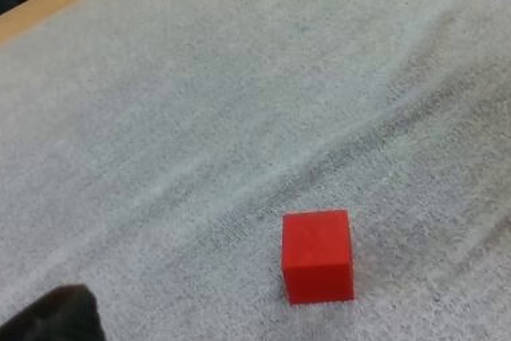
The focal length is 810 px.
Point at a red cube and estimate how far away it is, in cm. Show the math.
Location: (315, 237)
Endpoints: (313, 213), (320, 301)
Apparent size = sqrt((320 - 313)^2 + (301 - 213)^2) = 88 px
Physical size ≈ 5.2 cm
Depth = focal length * physical size / apparent size = 810 * 5.2 / 88 = 47.9 cm
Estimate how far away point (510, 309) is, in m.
0.475
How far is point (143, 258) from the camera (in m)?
0.522
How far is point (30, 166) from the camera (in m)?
0.590
